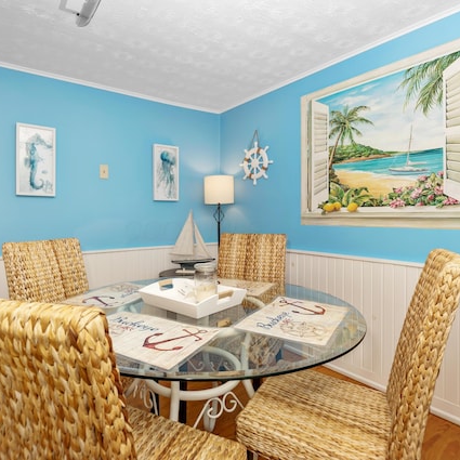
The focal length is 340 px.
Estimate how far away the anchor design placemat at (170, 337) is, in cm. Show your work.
Opposite edges: (106, 317), (214, 338)
True size ≈ 37.0 cm
Size in pixels = √((214 - 106)² + (338 - 317)²) = 110 px
Distance = focal length · true size / size in pixels = 340 · 37.0 / 110 = 114.4 cm
